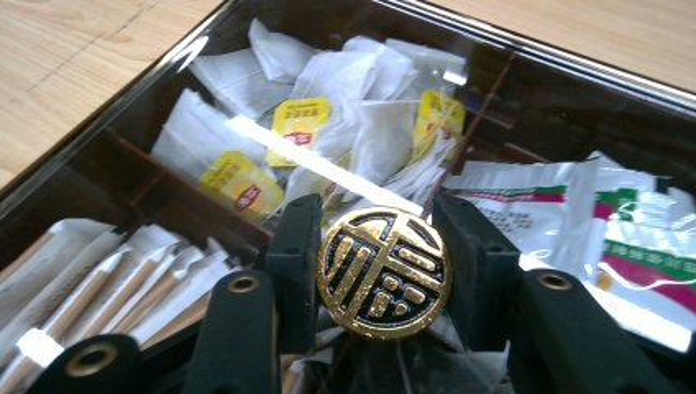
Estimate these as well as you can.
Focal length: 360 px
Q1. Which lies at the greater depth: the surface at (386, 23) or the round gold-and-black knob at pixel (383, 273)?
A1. Between the surface at (386, 23) and the round gold-and-black knob at pixel (383, 273), the greater distance from the camera belongs to the surface at (386, 23).

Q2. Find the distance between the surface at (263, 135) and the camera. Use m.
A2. Measured from the camera, the surface at (263, 135) is 0.159 meters away.

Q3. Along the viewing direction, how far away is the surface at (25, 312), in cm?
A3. The surface at (25, 312) lies at roughly 12.0 centimeters from the camera.

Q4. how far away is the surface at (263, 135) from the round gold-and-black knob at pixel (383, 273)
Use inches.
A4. Measured in 3D, the distance from the round gold-and-black knob at pixel (383, 273) to the surface at (263, 135) is 3.9 inches.

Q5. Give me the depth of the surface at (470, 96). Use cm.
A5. Seen from the camera, the surface at (470, 96) lies at a depth of 18.2 centimeters.

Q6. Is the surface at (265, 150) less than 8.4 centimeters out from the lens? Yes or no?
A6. no

